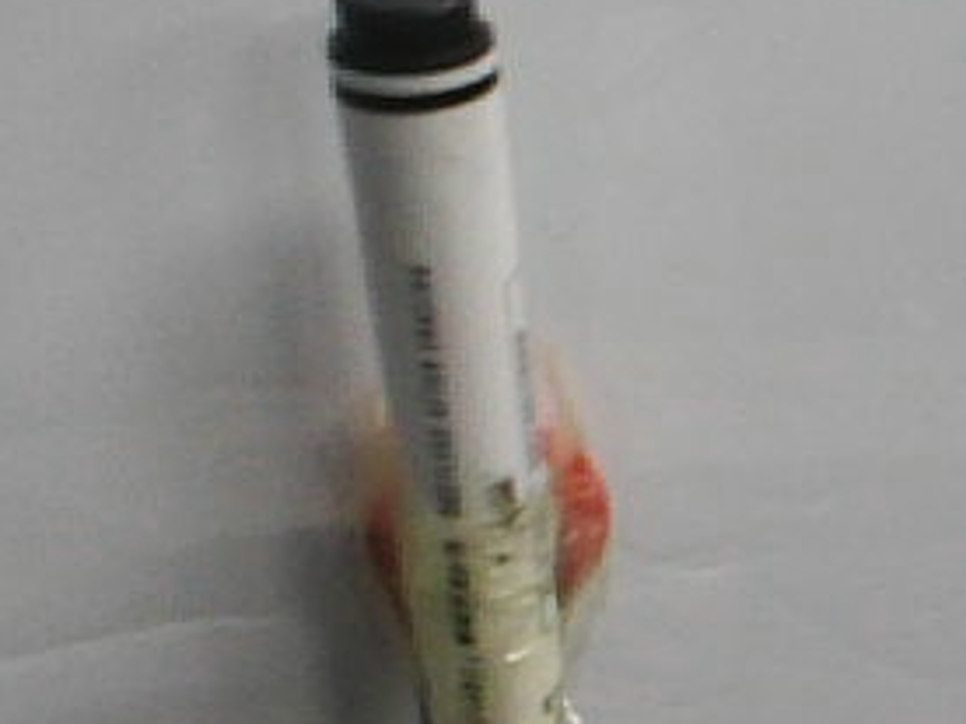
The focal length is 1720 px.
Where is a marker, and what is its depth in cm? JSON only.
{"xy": [411, 50], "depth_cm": 15.6}
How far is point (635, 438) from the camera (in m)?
0.212
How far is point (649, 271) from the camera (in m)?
0.201
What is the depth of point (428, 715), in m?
0.199
